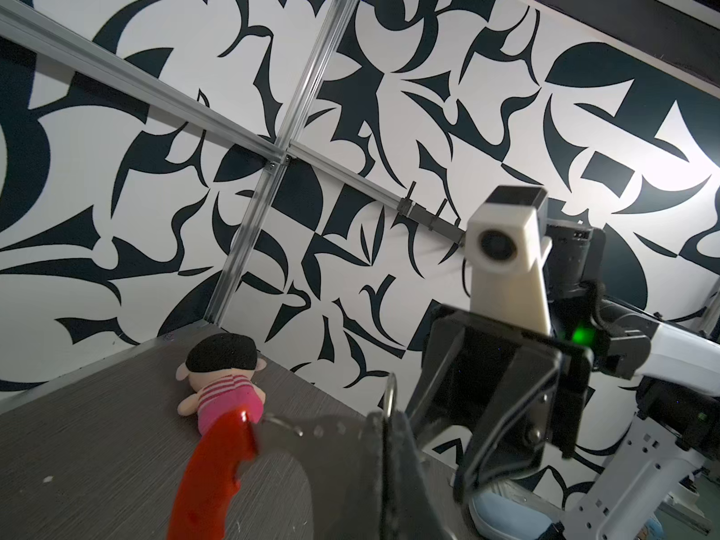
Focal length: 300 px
Q1. How far into the scene is the point at 456,19, counting from the camera? Tell me briefly.
A1. 639 mm, roughly.

Q2. Depth estimate for the point at 24,312, please. Tell me briefly.
A2. Close to 419 mm.

Q3. How far apart, point to point, are the point at 684,87 and the point at 596,446? Tell me briefly.
A3. Estimated: 770 mm.

